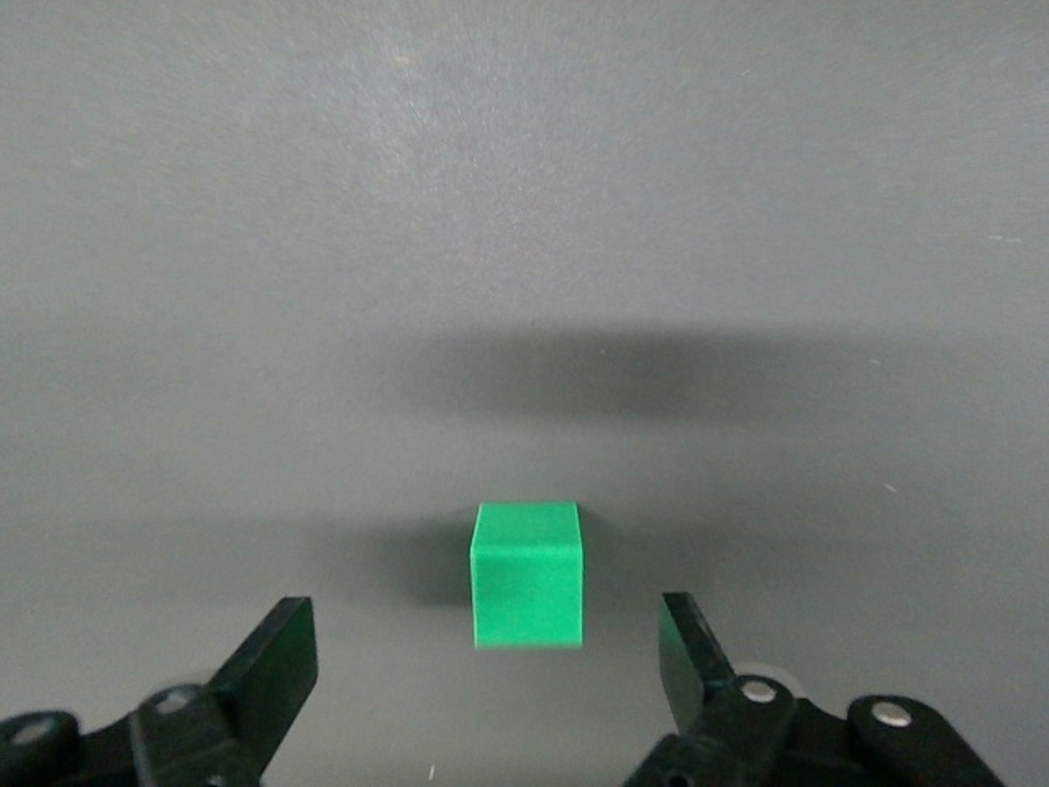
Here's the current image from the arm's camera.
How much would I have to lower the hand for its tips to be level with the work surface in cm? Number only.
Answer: 6.4
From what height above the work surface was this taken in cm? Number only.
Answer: 20.7
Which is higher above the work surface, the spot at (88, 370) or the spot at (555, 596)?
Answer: spot at (555, 596)
